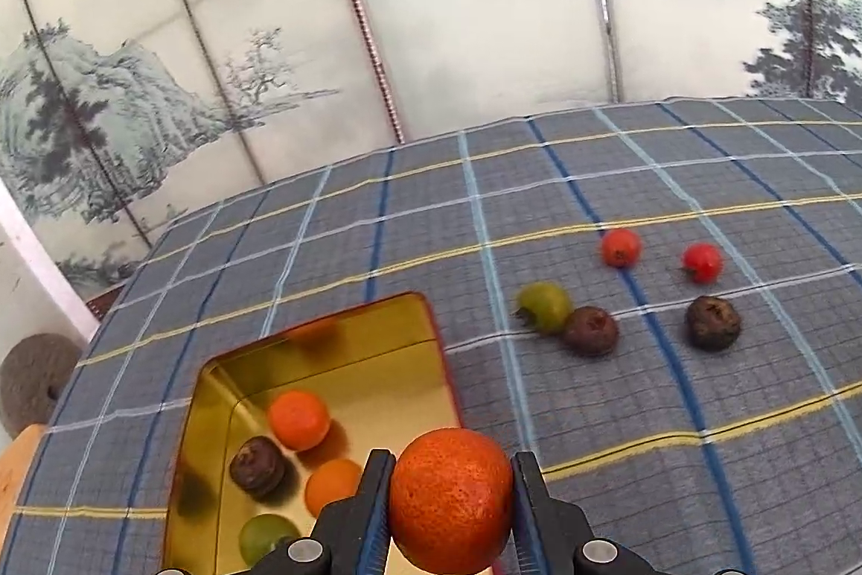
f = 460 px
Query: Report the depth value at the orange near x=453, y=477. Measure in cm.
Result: 10.2 cm.
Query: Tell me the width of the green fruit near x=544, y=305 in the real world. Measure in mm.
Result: 36 mm.
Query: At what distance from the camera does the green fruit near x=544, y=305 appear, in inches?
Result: 11.6 in.
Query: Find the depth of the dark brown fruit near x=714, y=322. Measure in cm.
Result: 25.7 cm.
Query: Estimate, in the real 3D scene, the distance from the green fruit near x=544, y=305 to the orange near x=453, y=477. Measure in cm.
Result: 21.0 cm.
